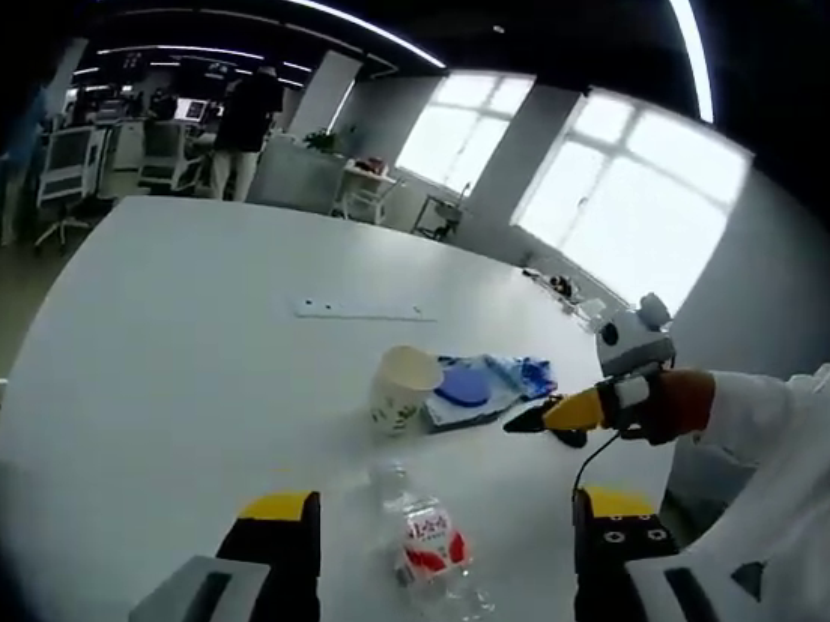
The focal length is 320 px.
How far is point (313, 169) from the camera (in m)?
1.273
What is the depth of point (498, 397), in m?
0.487
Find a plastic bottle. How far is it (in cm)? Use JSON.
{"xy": [429, 552], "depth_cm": 19.1}
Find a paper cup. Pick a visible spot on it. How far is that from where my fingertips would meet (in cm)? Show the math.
Where the fingertips would meet: pixel (441, 476), depth: about 12.4 cm
Paper cup: pixel (409, 373), depth: about 33.0 cm
Forward = object depth - fingertip depth = 33.0 - 12.4 = 20.6 cm
Right of the fingertips: about -3.7 cm
Down from the fingertips: about -3.1 cm
Total distance = sqrt(forward^2 + right^2 + down^2) = sqrt(20.6^2 + (-3.7)^2 + (-3.1)^2) = 21.2 cm
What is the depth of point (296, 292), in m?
0.481
